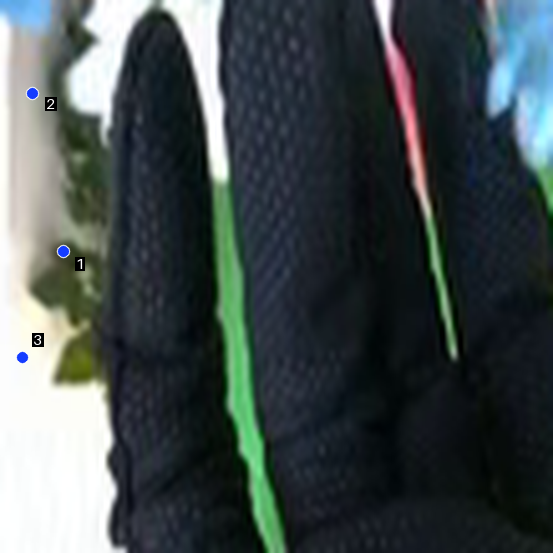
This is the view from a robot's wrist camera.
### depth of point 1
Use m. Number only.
3.37

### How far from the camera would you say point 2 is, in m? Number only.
3.28

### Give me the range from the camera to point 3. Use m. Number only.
3.35

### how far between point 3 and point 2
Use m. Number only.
0.78

